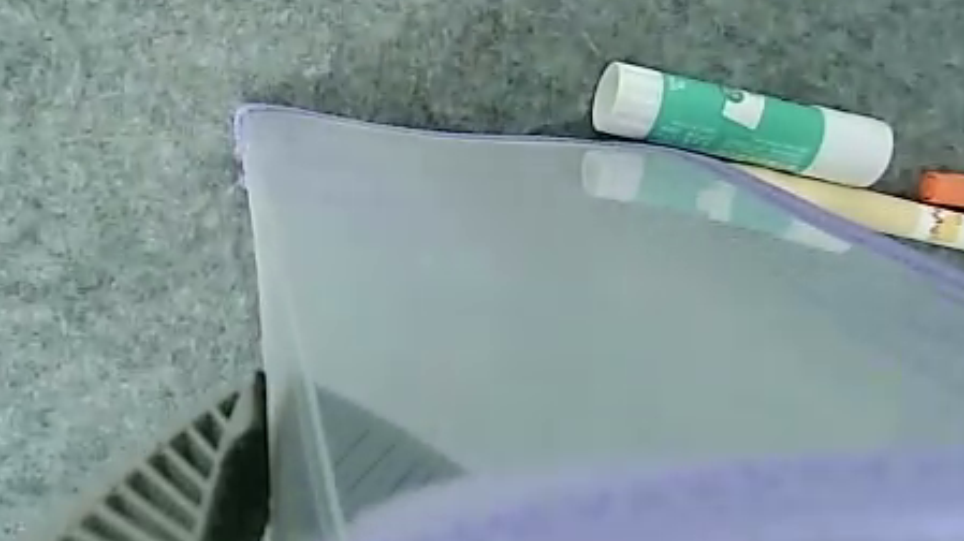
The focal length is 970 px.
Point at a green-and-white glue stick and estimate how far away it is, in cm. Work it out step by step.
Location: (649, 106)
Edges: (597, 94), (889, 157)
Span in the image = √((889 − 597)² + (157 − 94)²) = 299 px
Actual span ≈ 8.3 cm
Depth = focal length × actual span / span in the image = 970 × 8.3 / 299 = 26.9 cm
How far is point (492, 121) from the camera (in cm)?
27.9
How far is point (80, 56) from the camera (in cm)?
26.7
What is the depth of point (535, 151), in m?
0.279
